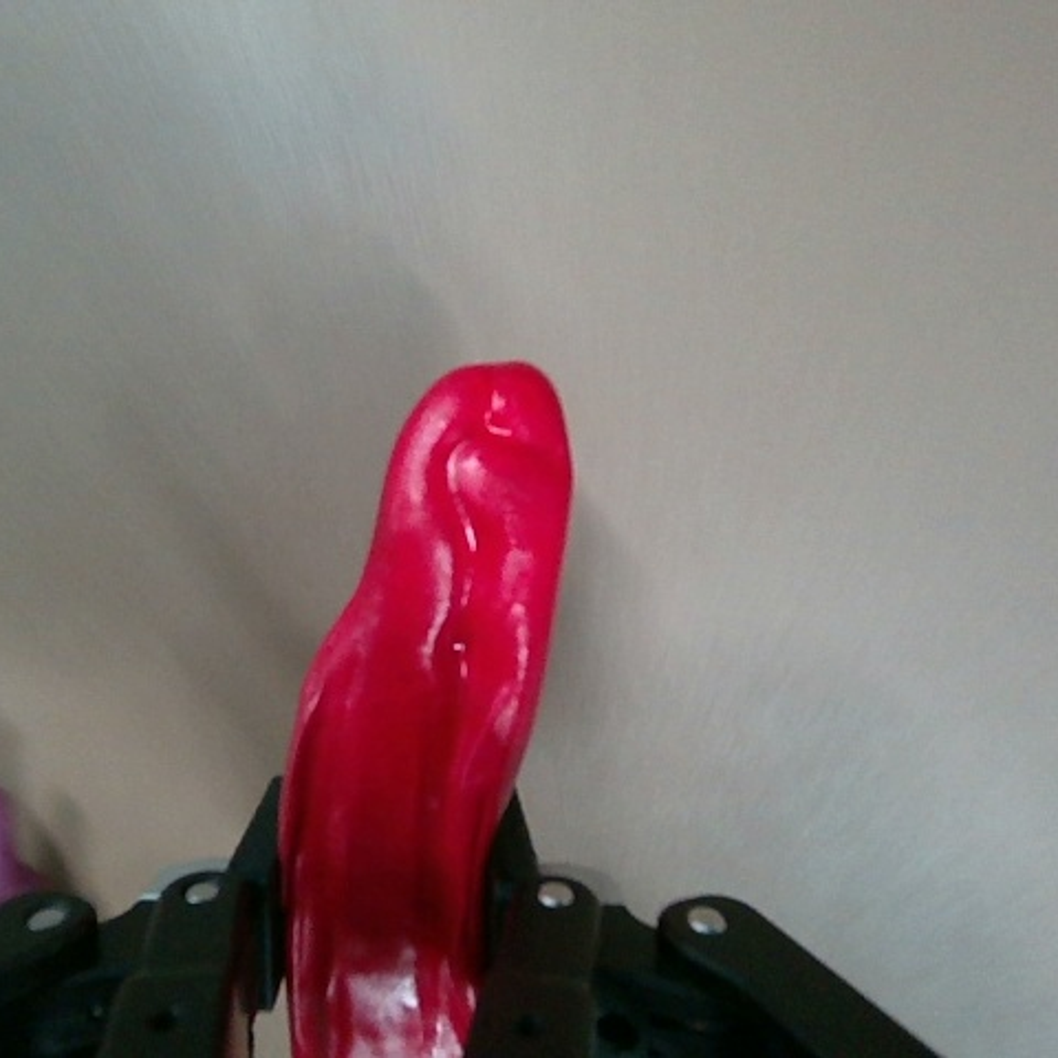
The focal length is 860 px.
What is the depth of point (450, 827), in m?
0.113
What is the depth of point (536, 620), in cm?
11.3
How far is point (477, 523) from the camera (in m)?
0.112
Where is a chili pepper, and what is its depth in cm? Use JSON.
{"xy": [419, 699], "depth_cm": 11.2}
